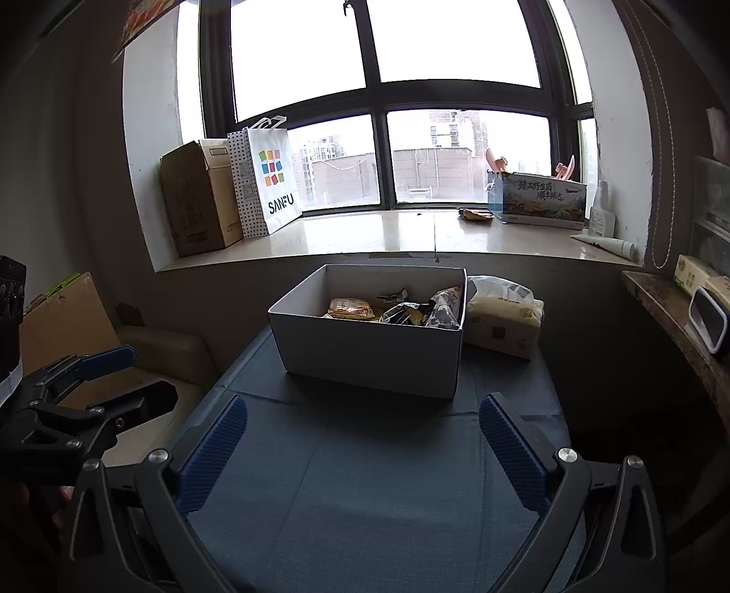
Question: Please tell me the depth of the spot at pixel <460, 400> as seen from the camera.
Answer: 0.37 m.

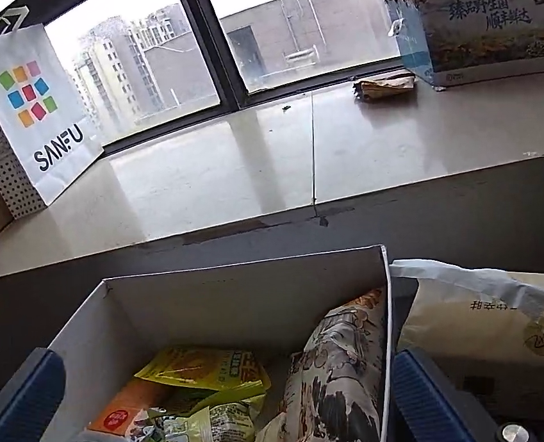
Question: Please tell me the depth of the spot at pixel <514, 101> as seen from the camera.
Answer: 0.46 m.

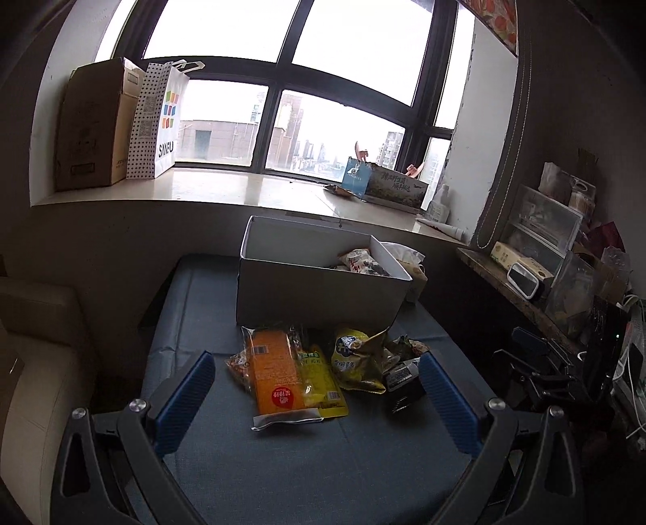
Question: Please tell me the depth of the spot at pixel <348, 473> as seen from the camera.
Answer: 0.22 m.

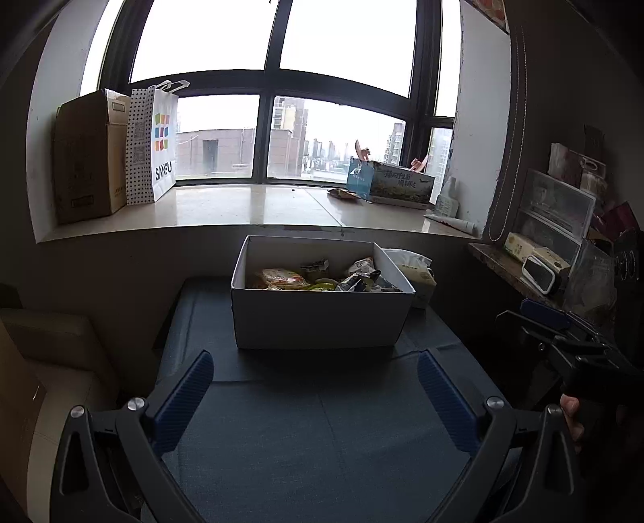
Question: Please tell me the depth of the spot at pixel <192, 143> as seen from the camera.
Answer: 0.86 m.

